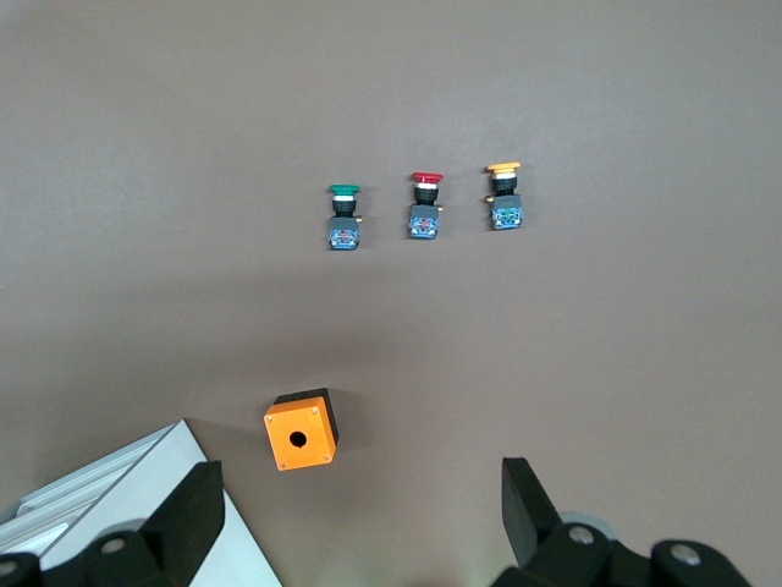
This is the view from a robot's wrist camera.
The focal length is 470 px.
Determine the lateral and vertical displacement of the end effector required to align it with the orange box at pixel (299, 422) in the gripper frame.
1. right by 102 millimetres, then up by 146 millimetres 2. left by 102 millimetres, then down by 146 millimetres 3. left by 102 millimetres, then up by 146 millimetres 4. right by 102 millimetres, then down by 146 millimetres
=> 2.
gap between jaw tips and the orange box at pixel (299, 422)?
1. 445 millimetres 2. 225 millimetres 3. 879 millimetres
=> 1.
